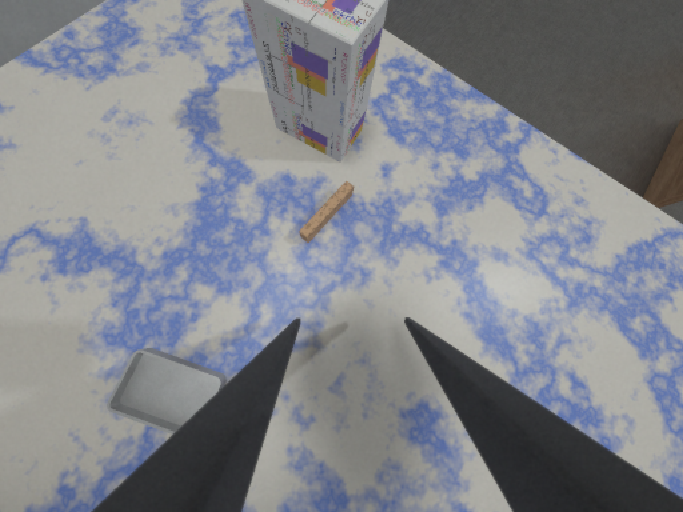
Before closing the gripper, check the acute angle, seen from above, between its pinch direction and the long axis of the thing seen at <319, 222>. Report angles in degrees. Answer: About 50°.
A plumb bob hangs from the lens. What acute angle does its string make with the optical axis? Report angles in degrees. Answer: About 14°.
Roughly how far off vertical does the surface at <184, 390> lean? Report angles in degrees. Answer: About 90°.
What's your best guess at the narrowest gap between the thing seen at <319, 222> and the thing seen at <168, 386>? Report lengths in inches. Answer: About 5in.
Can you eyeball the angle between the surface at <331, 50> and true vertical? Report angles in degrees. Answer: About 0°.
